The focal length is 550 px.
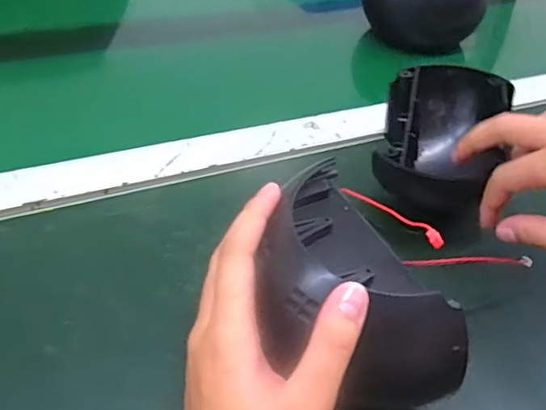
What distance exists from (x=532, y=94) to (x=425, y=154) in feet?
1.423

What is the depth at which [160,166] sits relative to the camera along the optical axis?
1.360 feet

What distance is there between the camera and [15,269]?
1.143 feet

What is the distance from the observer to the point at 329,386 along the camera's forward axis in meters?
0.213

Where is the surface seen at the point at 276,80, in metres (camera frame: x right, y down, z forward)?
(0.008, -0.218, 0.944)

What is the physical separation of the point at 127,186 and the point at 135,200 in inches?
0.58

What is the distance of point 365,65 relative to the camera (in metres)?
0.626

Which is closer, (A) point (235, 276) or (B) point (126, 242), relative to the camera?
(A) point (235, 276)

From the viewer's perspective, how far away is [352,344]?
21.7 cm

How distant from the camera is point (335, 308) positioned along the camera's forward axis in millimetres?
219

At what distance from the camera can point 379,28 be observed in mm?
588

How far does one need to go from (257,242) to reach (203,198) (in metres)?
0.146

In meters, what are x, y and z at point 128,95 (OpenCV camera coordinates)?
(-0.224, -0.174, 0.870)

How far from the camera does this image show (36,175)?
0.401 meters

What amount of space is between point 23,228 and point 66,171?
0.053 m

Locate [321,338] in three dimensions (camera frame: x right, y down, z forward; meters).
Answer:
(0.020, 0.051, 0.216)

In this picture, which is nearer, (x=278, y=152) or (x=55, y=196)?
(x=55, y=196)

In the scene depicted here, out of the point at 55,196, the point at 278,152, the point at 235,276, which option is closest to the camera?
the point at 235,276

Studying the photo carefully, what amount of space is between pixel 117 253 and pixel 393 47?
0.394 meters

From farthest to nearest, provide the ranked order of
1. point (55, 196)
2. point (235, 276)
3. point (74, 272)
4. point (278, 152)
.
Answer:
1. point (278, 152)
2. point (55, 196)
3. point (74, 272)
4. point (235, 276)

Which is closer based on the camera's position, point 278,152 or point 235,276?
point 235,276

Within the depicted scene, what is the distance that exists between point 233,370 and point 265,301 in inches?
1.40

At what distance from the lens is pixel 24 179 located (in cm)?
39.8
